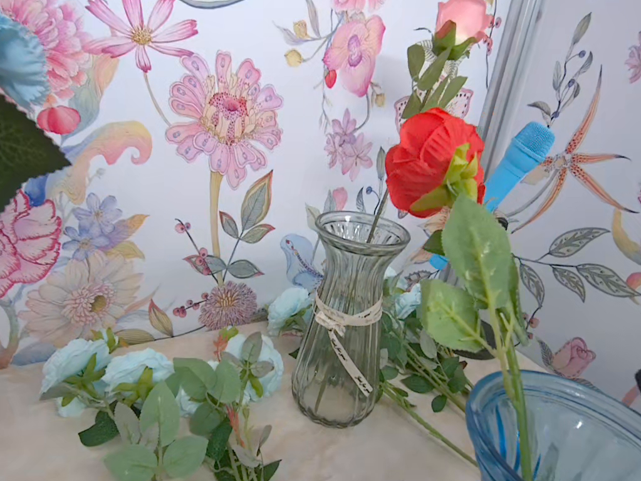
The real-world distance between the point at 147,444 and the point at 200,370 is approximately 8.7 centimeters.
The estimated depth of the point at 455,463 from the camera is 44.9 centimeters.
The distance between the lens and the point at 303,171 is 61.6 centimeters.
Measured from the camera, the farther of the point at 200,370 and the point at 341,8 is the point at 341,8.
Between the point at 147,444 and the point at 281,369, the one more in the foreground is the point at 147,444.
